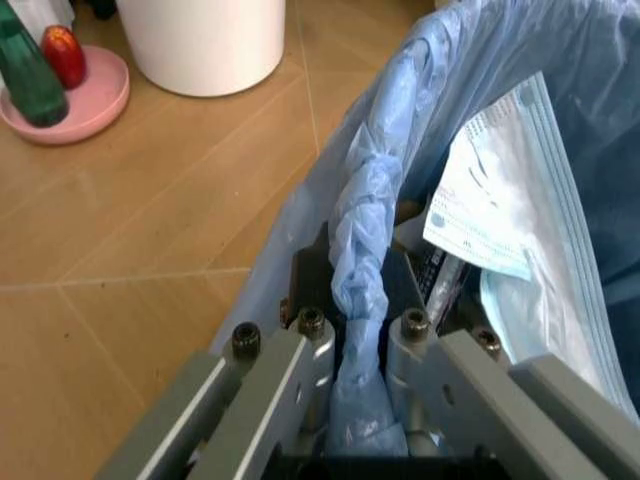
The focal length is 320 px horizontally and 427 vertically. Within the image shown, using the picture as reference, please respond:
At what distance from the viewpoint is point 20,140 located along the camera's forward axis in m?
0.570

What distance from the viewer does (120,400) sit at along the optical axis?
0.397m

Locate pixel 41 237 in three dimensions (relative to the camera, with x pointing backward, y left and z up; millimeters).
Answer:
(-489, 421, 6)

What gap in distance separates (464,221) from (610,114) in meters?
0.083

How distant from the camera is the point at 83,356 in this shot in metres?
0.417

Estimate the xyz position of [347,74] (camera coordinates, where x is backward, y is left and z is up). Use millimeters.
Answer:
(-757, -71, 296)

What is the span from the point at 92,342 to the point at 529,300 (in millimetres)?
490

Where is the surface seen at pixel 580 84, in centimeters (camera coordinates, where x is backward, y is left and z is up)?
(-16.5, -13.6, 6.1)

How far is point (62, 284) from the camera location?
0.458 metres

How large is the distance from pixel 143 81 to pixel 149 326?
43.3 centimetres

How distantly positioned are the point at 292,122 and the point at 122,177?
0.321 meters

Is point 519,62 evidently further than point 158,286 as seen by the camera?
No

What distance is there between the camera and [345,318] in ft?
0.323

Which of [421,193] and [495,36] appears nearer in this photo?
[495,36]

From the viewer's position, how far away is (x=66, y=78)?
23.87 inches

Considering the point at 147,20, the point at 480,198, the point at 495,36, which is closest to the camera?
the point at 495,36

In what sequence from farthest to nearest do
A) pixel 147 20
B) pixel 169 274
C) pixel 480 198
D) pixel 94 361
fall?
pixel 147 20 → pixel 169 274 → pixel 94 361 → pixel 480 198

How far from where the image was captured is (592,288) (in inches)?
6.85

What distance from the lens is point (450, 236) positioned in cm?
17.3

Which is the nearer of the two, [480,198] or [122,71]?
[480,198]

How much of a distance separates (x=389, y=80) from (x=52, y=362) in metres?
0.492

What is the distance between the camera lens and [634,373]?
0.591 ft

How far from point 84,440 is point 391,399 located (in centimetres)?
43.0
